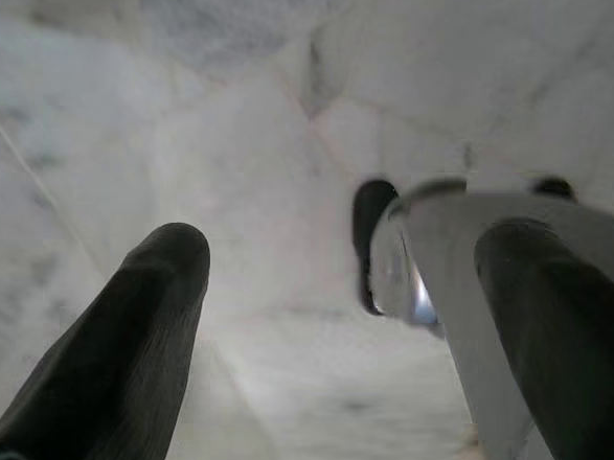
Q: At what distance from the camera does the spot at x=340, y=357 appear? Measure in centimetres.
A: Approximately 61.8 centimetres
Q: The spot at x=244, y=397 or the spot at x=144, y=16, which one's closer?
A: The spot at x=144, y=16
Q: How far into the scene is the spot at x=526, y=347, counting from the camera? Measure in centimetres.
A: Approximately 7.8 centimetres
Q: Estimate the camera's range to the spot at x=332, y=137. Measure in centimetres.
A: Approximately 55.6 centimetres
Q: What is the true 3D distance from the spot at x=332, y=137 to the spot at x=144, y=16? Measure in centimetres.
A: Approximately 27.8 centimetres
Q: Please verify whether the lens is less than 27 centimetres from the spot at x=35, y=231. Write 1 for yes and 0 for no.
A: 0
